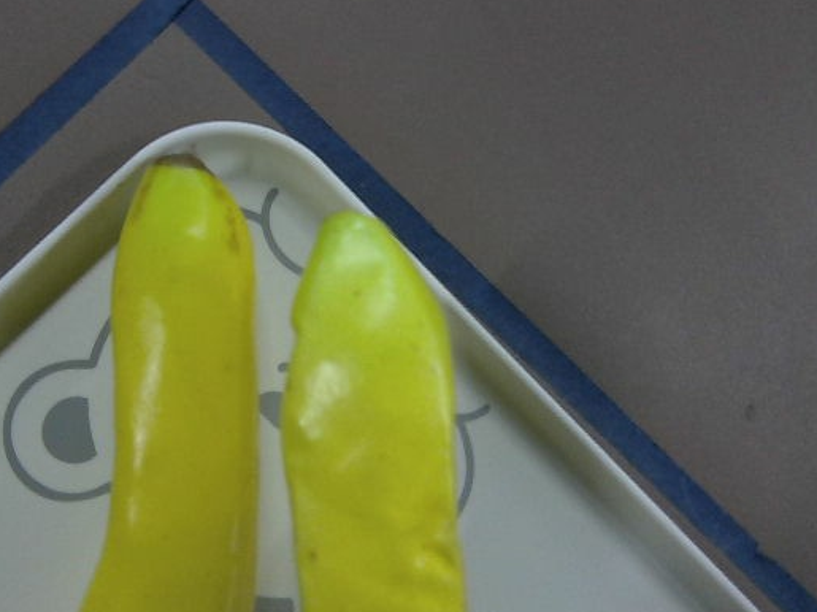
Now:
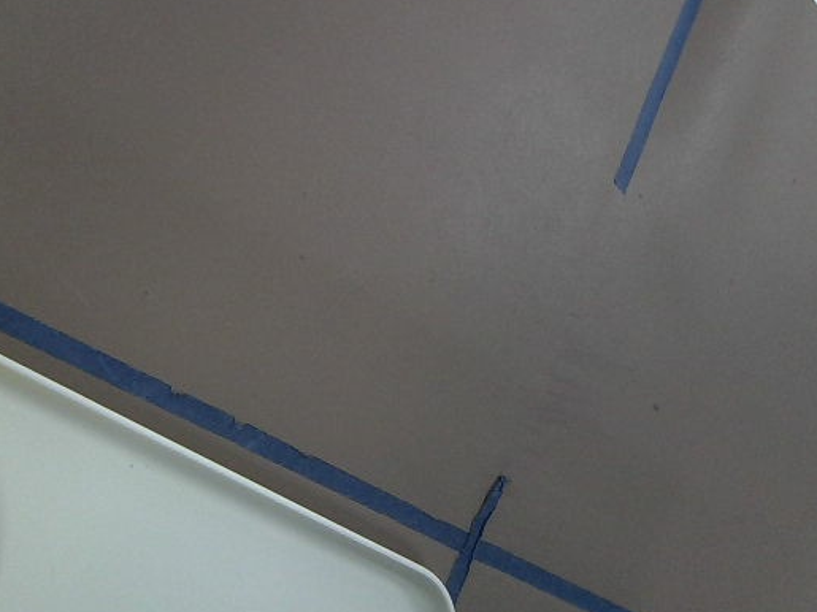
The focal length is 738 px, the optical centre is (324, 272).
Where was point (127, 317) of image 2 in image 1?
[728, 434]
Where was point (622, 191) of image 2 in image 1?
out of view
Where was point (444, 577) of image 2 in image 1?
out of view
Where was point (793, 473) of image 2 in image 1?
out of view
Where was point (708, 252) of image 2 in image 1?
out of view
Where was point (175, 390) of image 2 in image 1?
[766, 551]
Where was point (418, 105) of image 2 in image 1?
out of view
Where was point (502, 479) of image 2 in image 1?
out of view
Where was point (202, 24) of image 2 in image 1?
out of view
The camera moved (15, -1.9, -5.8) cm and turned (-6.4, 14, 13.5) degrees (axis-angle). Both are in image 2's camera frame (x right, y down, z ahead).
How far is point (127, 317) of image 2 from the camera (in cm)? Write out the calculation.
Match in image 1: (728, 434)
Lens distortion: small
Without the rotation = (728, 434) rotated by (6.4, -14, -13.5) degrees = (530, 270)
Shift in x = 530 - 127 = 403 px
Pixels from centre = 530 - 324 = 206 px
Depth = (focal length * move right - pixels from centre * move ahead) / shift = (738 * 15 - 206 * (-5.8)) / 403 = (11070 - (-1194.8)) / 403 = 12264.8 / 403 = 30.4 cm
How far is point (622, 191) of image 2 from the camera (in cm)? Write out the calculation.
Match in image 1: out of view, so can't triangulate
Depth ~ 40.7 cm
